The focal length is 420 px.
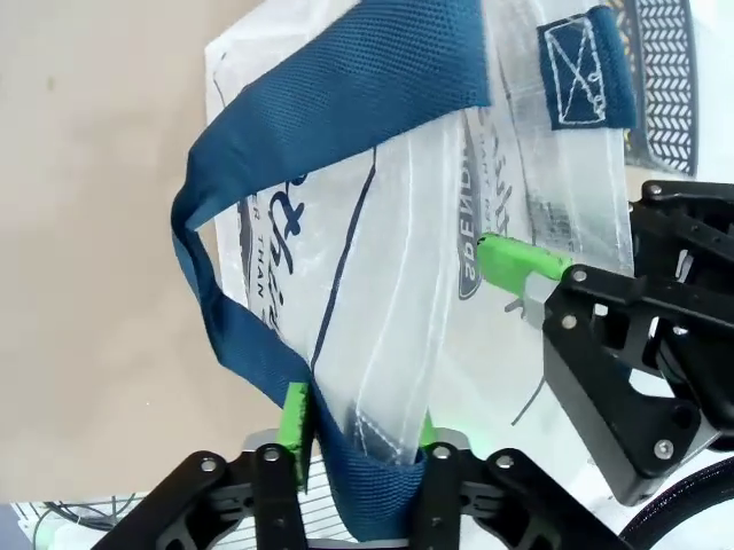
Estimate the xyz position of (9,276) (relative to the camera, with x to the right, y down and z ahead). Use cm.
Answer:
(-28.3, -0.6, 25.3)

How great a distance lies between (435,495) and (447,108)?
0.274ft

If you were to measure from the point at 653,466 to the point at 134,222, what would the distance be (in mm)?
349

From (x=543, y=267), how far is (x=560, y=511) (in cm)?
8.5

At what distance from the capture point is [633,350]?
0.366 ft

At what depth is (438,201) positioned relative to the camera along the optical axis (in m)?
0.086

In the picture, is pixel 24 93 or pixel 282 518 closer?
pixel 282 518

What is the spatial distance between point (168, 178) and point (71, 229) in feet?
0.297

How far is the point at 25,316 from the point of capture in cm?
26.7

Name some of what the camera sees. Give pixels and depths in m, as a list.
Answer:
- blue strap [345,103]: 0.092 m

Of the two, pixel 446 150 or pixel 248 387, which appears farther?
pixel 248 387

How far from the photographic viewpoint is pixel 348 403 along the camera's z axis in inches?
4.75

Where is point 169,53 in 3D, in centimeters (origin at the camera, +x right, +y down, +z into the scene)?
(-15.2, -18.5, 27.5)

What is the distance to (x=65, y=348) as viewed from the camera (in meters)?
0.290

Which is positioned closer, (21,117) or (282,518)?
(282,518)

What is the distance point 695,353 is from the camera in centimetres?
9.1

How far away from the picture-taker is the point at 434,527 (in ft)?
0.246

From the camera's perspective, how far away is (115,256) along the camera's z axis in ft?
0.976
